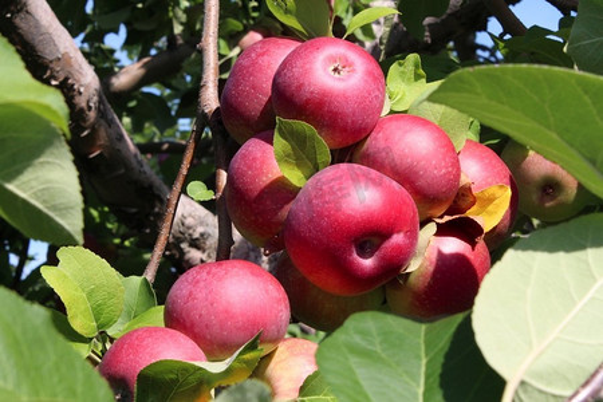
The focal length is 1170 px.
| the thin twig at column 172, row 205 vs the apple at column 351, row 229 farther | the thin twig |
| the green leaf at column 86, row 290 vs the spot at pixel column 6, row 186 farther | the green leaf at column 86, row 290 |
| the spot at pixel column 576, row 131 vs the yellowing leaf at column 491, row 205 farther | the yellowing leaf at column 491, row 205 |
| the spot at pixel column 468, row 188 vs the spot at pixel column 564, row 144 farther | the spot at pixel column 468, row 188 |
| depth at the apple cluster at column 361, row 193 | 63.9 cm |
| distance between the yellowing leaf at column 491, row 205 and the apple at column 351, row 229 | 9.8 cm |
| line length the green leaf at column 86, row 290 to the apple cluster at column 361, row 193 | 17.7 cm |
| the thin twig at column 172, row 205 to the spot at pixel column 6, row 186 straight line | 23.0 cm |
